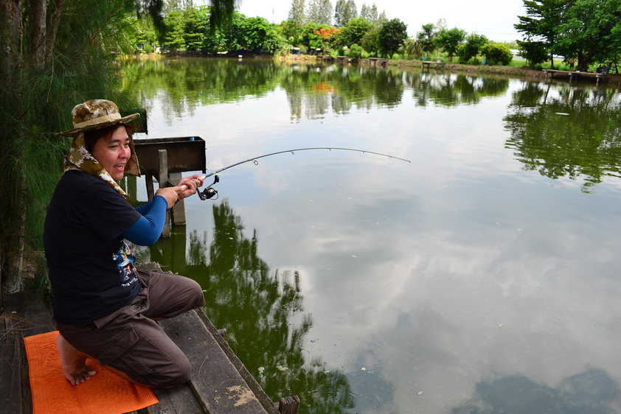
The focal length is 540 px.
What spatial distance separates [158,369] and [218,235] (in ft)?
11.6

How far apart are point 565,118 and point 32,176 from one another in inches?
558

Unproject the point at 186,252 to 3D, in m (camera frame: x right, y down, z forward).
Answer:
(-1.20, 0.44, 5.18)

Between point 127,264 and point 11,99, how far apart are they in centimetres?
163

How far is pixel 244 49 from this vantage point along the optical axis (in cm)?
5149

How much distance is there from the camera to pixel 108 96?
4072 mm

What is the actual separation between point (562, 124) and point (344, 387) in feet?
39.3

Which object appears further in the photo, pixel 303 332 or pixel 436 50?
pixel 436 50

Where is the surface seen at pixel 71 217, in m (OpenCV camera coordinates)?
(-0.88, 0.04, 1.97)

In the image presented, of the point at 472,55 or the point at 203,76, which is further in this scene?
the point at 472,55

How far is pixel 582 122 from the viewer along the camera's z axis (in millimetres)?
13695

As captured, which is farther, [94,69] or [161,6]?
[161,6]

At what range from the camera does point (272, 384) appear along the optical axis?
3.27 meters

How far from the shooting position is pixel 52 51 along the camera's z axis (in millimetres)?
3496

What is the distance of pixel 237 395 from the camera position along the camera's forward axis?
209 cm

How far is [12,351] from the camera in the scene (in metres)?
2.30

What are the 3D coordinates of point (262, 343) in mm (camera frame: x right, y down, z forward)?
(-333, 941, 3689)

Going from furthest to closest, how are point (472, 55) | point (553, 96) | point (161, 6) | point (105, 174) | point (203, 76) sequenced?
point (472, 55)
point (203, 76)
point (553, 96)
point (161, 6)
point (105, 174)

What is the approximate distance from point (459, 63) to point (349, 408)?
37.4 meters

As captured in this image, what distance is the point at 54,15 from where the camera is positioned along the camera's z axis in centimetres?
353

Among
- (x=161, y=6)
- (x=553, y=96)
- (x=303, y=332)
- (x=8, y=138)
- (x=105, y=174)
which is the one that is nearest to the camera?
(x=105, y=174)

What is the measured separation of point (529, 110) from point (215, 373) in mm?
15734

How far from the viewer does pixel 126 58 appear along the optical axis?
696cm
